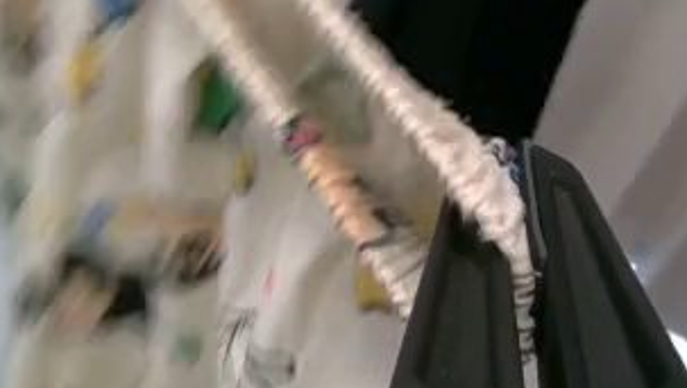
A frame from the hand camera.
Report the depth value at the point at (676, 148).
A) 4 ft B) 7 ft
A
How far from the camera would you say the point at (645, 246) is?
A) 14 ft B) 4 ft C) 25 ft D) 8 ft
B
I need the actual distance from the point at (597, 157) to the point at (676, 7), not the on-screen one. Round it.
1 ft
Tell me the distance from the viewpoint to the point at (567, 112).
A) 4 ft B) 34 ft C) 9 ft D) 17 ft
A
How far off is the point at (567, 112) from the point at (645, 246)?
A) 1 ft B) 2 ft
A
From where this photo was taken, how far away is the point at (640, 175)?
A) 1 ft B) 2 ft C) 4 ft
C
Where along the depth axis is the point at (597, 157), counting from the camera?
A) 2 ft B) 4 ft C) 1 ft D) 9 ft
B
